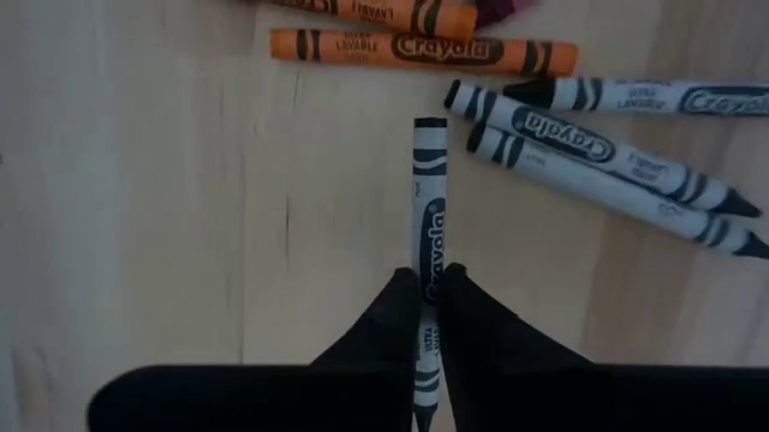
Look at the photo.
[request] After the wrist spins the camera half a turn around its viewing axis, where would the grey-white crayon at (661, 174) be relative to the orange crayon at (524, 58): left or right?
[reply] Left.
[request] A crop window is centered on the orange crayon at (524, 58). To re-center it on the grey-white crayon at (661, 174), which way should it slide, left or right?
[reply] Right.
